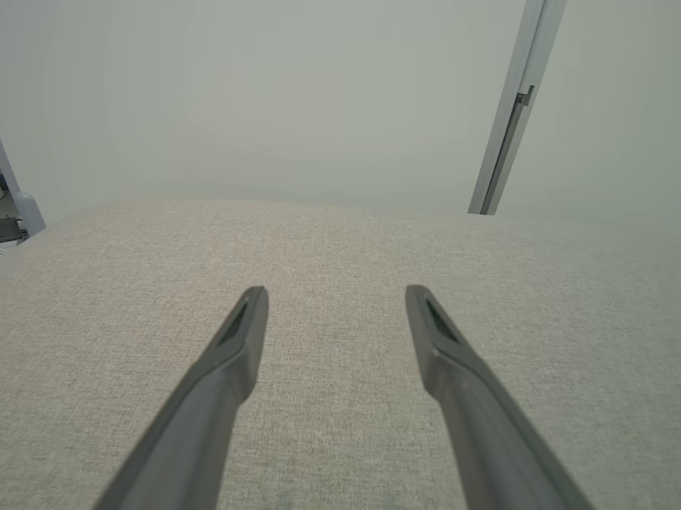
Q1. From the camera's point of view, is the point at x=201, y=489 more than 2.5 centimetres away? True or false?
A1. true

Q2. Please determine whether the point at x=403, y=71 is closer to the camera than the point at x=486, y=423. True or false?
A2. false

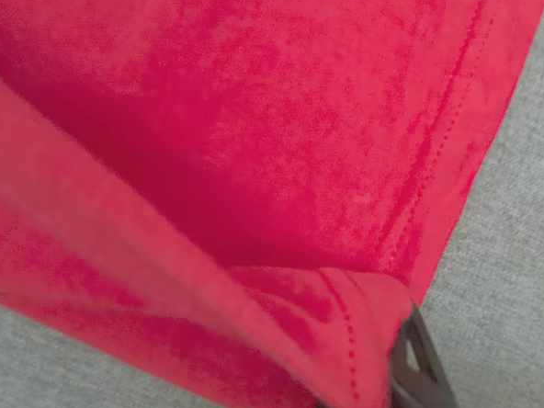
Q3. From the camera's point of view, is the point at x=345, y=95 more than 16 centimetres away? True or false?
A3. false

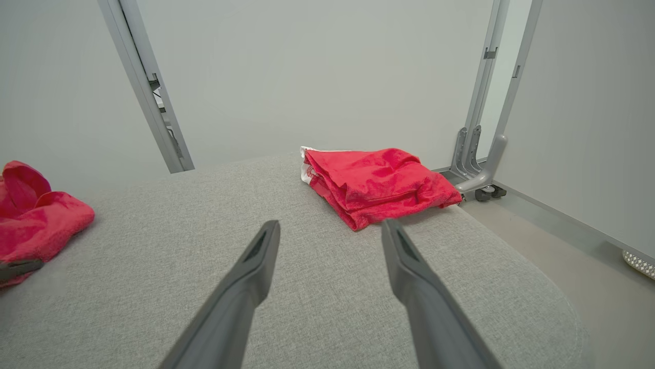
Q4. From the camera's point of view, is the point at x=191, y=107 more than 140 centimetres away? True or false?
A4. false

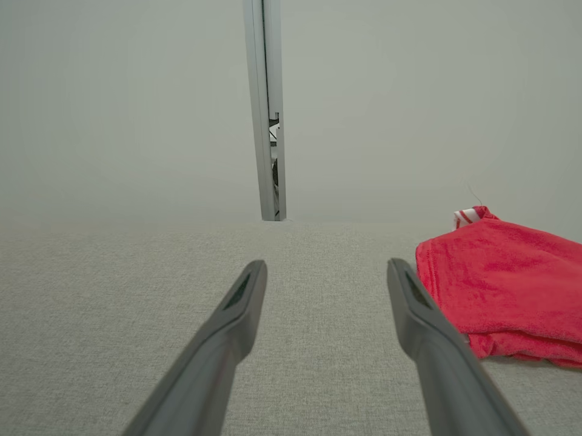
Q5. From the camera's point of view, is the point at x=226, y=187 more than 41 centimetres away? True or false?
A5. true

